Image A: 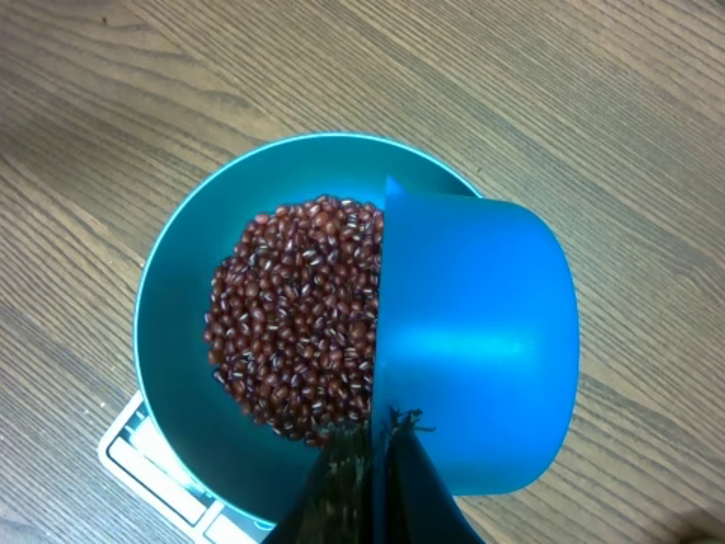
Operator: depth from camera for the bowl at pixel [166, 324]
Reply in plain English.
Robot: That's 0.222 metres.
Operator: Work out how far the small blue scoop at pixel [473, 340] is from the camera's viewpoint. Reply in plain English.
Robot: About 0.100 metres from the camera.
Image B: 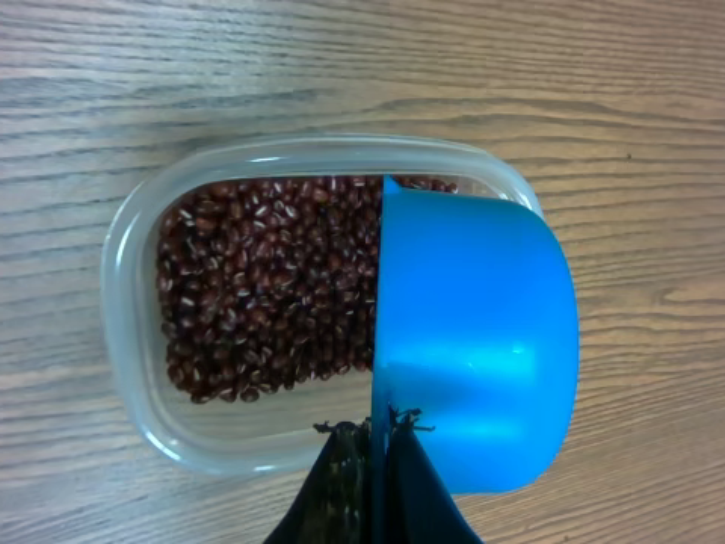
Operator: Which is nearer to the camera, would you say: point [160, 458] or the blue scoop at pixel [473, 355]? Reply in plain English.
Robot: The blue scoop at pixel [473, 355], I think.
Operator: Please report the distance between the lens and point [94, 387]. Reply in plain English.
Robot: It's 0.225 metres away.
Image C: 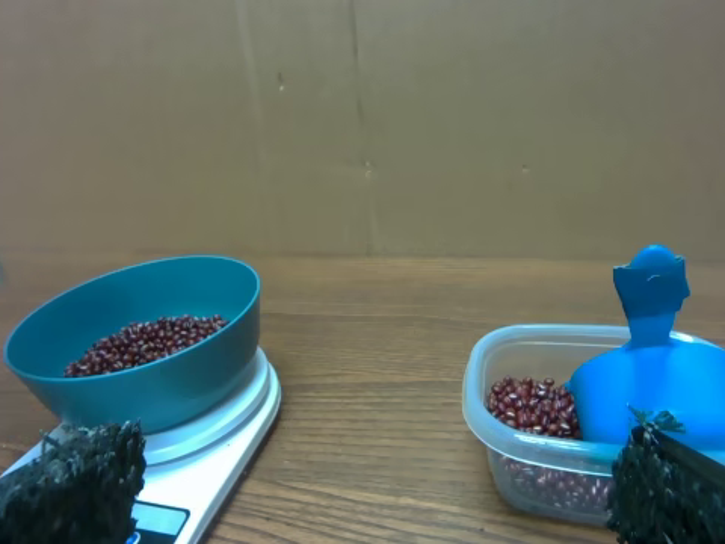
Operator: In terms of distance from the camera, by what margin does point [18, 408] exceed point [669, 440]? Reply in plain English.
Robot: About 0.348 metres further away.
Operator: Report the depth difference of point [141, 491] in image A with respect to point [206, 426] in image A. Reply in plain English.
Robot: 0.061 metres behind.
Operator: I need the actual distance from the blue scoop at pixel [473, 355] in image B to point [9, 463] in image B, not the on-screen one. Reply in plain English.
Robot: Looks like 0.227 metres.
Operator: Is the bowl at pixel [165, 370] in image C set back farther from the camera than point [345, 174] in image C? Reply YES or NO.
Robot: NO
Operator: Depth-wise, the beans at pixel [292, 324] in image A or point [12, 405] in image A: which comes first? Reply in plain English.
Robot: The beans at pixel [292, 324] in image A is nearer.
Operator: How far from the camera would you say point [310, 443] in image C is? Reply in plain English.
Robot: It's 0.356 metres away.
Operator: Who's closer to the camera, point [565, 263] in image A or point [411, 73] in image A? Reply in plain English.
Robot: Closer: point [565, 263] in image A
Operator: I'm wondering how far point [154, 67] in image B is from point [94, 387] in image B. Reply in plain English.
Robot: ~0.141 metres
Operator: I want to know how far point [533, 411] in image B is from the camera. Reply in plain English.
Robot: 0.100 metres, roughly.
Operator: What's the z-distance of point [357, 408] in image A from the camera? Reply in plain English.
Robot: 0.248 metres.
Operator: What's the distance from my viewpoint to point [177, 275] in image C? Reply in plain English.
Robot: The camera is 0.428 metres from point [177, 275] in image C.
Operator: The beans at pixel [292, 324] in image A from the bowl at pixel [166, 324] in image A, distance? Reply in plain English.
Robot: About 0.058 metres.
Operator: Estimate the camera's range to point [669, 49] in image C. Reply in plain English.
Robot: About 0.476 metres.
